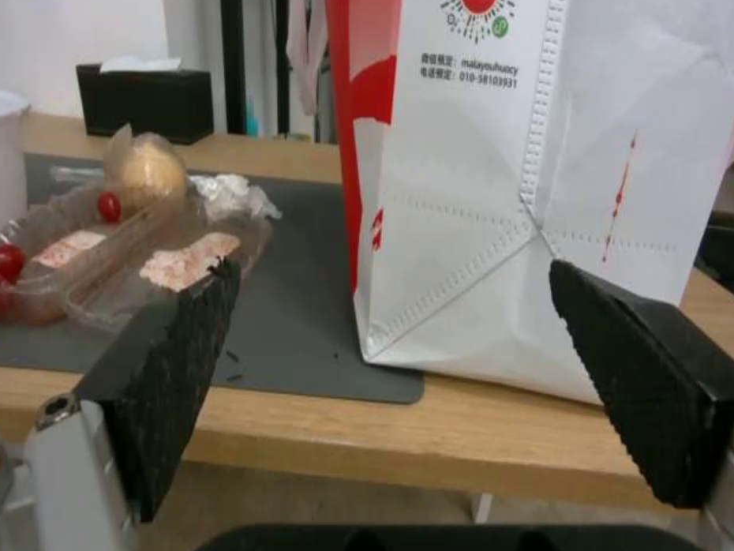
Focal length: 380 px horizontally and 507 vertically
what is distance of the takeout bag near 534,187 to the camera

The takeout bag near 534,187 sits 0.232m from the camera.

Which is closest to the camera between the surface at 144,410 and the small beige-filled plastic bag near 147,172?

From the camera's viewpoint, the closer of the surface at 144,410 and the small beige-filled plastic bag near 147,172 is the surface at 144,410.

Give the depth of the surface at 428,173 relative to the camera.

The estimated depth of the surface at 428,173 from the camera is 0.247m.

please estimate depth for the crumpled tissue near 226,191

Relative to the camera, the crumpled tissue near 226,191 sits at a depth of 0.484m.

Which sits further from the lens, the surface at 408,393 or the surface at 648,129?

Comparing the surface at 408,393 and the surface at 648,129, the more distant object is the surface at 408,393.

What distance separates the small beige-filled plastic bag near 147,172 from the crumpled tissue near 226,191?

Going straight from the small beige-filled plastic bag near 147,172 to the crumpled tissue near 226,191 covers 0.097m.

